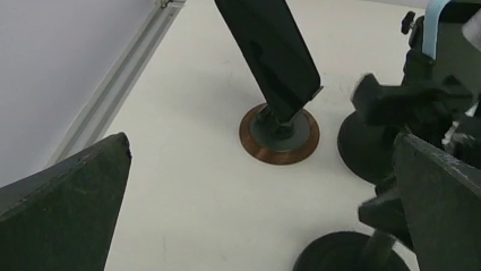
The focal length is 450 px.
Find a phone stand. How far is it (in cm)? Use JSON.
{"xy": [438, 51], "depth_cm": 33.5}
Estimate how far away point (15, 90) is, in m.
0.461
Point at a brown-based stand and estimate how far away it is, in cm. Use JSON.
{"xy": [275, 142], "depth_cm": 50.0}
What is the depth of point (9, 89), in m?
0.453
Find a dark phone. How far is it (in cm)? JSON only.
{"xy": [255, 10], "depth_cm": 42.1}
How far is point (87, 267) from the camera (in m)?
0.115
